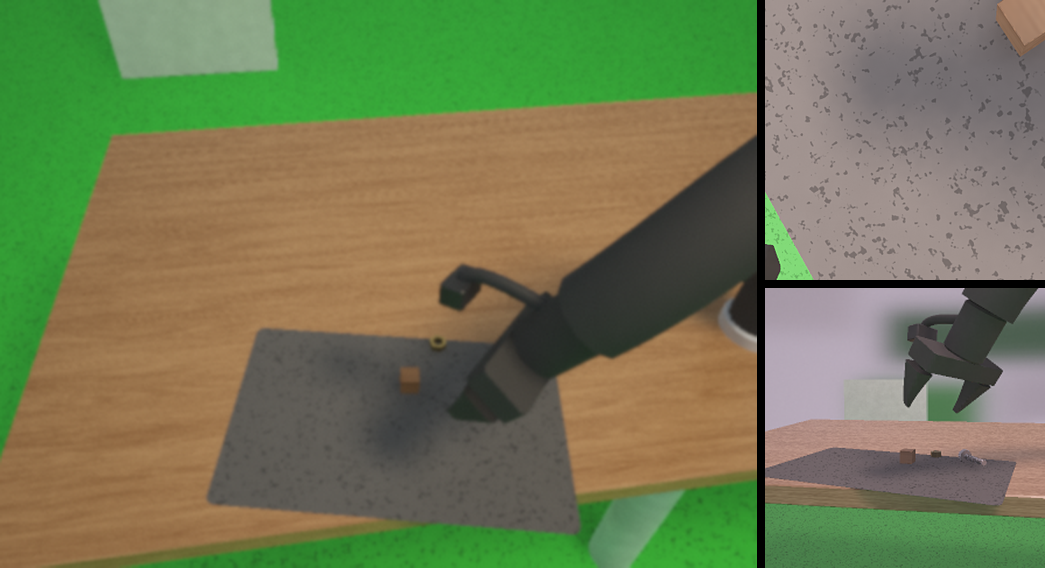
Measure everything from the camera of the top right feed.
Q: How far forward until the jaws are level with the cube (centimeters)? No need to be exact. Don't use digits.
A: eleven centimetres
Q: For this frame, decide whether the end effector is aligned with the cube to within 2 centimetres.
A: no
